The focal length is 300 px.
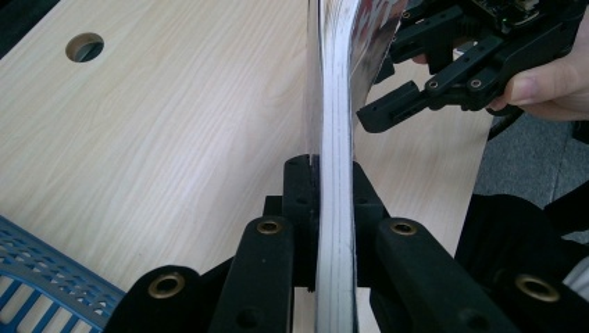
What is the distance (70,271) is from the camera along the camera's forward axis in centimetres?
27.7

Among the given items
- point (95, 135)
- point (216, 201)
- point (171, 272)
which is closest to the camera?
point (171, 272)

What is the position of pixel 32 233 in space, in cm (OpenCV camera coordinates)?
(-27.7, 7.1, 31.6)

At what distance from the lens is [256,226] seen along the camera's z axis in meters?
0.075

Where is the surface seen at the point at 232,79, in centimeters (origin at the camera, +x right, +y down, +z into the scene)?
(-7.8, -11.1, 38.3)

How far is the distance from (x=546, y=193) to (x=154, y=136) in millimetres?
1239

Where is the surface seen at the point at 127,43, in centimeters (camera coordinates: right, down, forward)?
(-22.5, -16.6, 40.2)

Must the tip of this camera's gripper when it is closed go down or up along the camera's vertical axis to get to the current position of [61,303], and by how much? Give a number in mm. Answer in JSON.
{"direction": "down", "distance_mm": 90}

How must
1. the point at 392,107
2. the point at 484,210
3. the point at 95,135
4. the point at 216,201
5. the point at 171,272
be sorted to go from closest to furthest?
1. the point at 171,272
2. the point at 392,107
3. the point at 216,201
4. the point at 95,135
5. the point at 484,210

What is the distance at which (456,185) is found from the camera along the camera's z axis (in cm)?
33.6

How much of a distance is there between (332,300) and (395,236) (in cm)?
2.1

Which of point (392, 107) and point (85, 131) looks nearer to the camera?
point (392, 107)

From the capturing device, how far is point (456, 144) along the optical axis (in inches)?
13.91

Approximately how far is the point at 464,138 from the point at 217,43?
1.100 feet

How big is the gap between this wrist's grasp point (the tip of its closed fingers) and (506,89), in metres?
0.142

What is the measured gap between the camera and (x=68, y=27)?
1.352 ft

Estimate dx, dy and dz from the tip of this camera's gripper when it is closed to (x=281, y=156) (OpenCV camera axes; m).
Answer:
(-0.025, -0.020, 0.235)

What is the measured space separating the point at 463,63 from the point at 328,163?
0.148 m

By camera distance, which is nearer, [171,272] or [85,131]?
[171,272]

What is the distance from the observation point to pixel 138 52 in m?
0.398

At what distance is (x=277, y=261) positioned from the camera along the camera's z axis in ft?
0.205

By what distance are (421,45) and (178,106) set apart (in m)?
0.281

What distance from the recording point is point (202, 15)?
41.9 cm

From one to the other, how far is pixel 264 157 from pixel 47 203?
24.2 centimetres

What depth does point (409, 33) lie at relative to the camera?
20.8 cm

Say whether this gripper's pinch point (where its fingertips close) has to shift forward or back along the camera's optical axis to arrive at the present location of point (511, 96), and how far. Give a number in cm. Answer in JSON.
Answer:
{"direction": "forward", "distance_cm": 6.1}

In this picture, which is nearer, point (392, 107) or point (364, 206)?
point (364, 206)
